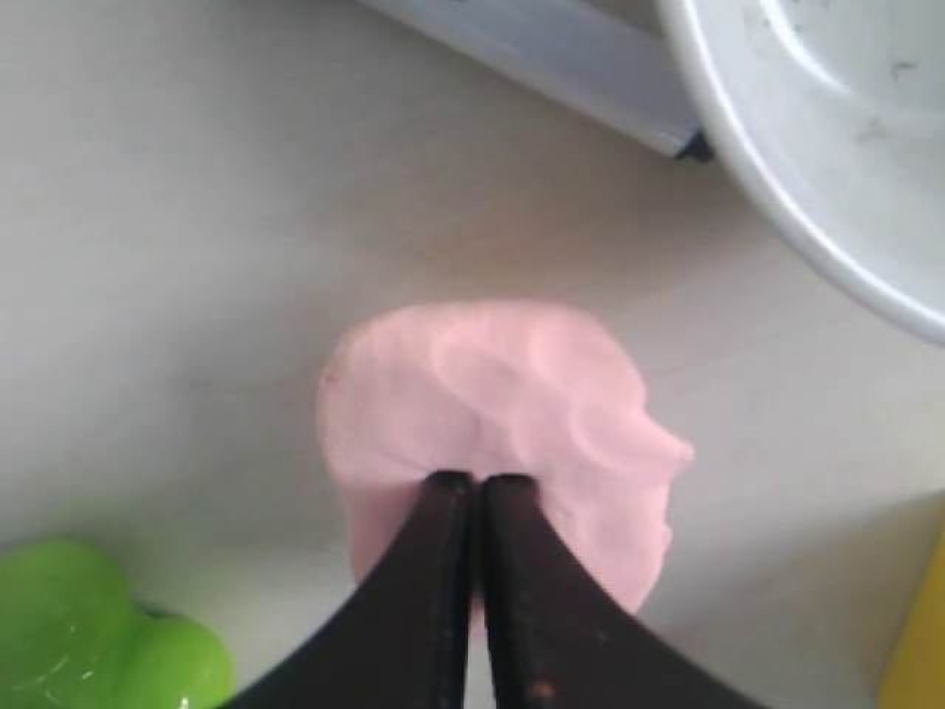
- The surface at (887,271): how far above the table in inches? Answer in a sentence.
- It's 2.1 inches up.
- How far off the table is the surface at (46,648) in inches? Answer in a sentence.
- It's 0.9 inches up.
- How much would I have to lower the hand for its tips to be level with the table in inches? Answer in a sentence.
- I'd estimate 1.3 inches.
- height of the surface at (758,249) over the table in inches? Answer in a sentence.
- Its height is 0.0 inches.
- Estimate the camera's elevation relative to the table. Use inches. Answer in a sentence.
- It's 5.4 inches up.
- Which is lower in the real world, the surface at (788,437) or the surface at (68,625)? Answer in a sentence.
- It's the surface at (788,437).
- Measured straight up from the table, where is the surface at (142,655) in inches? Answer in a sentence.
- Its height is 0.7 inches.
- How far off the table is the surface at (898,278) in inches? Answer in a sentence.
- It's 2.1 inches up.
